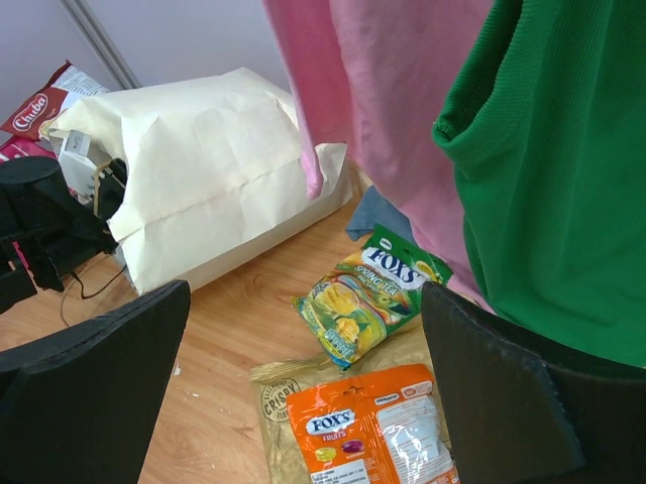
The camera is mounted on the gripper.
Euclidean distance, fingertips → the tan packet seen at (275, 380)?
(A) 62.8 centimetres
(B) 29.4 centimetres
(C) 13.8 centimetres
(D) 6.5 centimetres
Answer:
B
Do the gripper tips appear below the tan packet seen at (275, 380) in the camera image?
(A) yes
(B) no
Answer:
B
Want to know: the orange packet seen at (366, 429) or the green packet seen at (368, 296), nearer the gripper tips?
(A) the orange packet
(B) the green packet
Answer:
A
